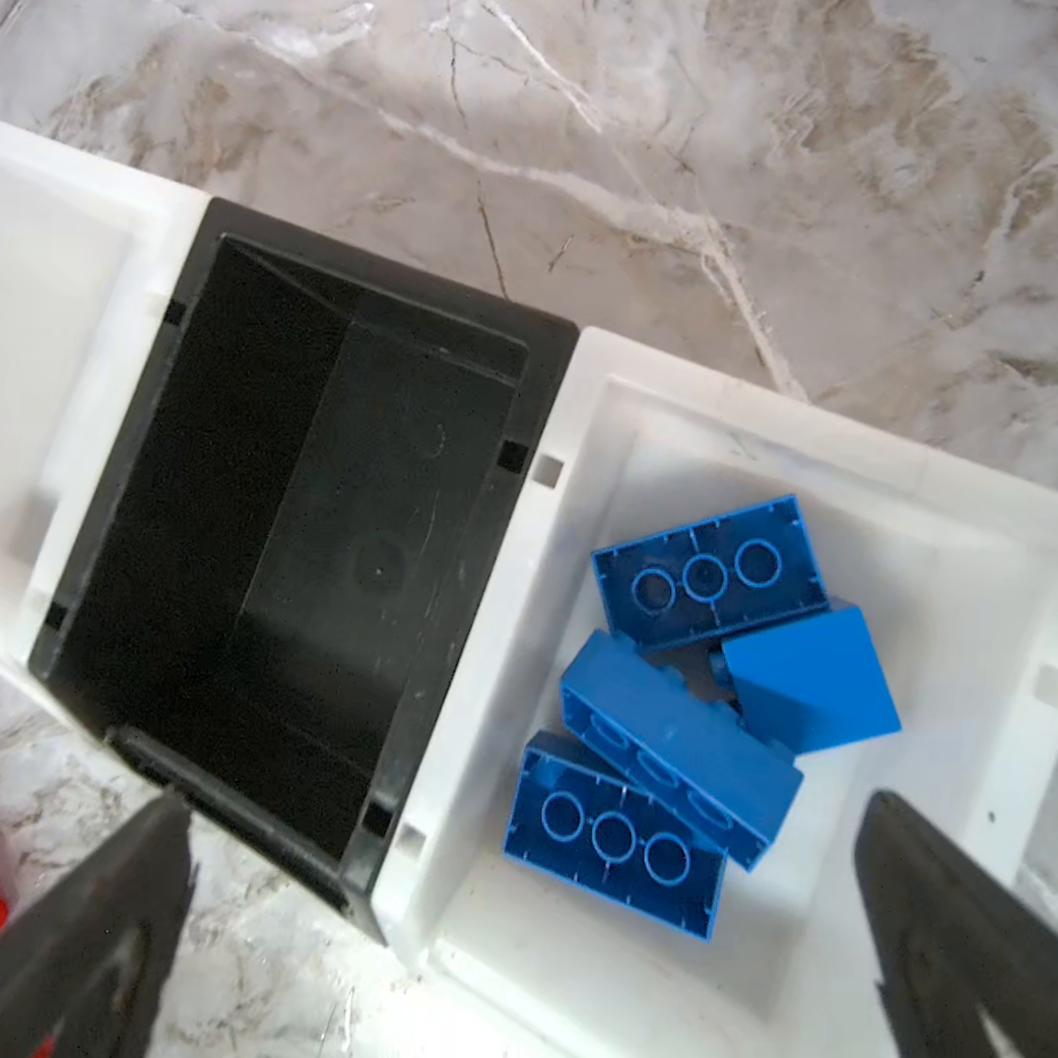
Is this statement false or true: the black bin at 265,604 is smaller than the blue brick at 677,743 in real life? false
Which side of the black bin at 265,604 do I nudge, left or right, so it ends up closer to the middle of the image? left
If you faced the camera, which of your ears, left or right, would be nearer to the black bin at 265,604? right
